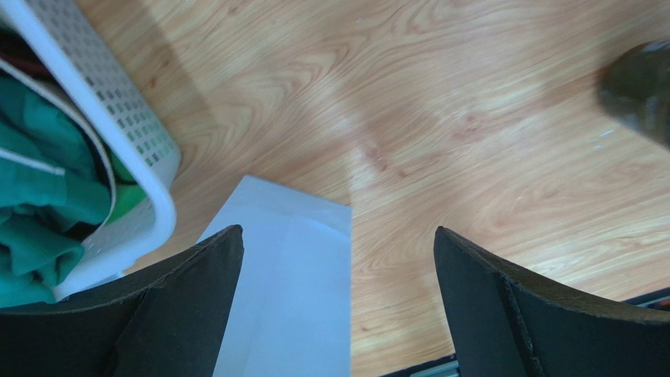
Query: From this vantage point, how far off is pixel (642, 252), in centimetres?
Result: 35.8 cm
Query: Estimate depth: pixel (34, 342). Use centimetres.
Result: 4.9 cm
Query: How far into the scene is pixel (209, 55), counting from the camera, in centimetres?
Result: 28.8 cm
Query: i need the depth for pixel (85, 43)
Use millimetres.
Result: 245 mm
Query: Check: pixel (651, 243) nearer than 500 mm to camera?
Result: yep
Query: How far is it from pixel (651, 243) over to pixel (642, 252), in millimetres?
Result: 13 mm
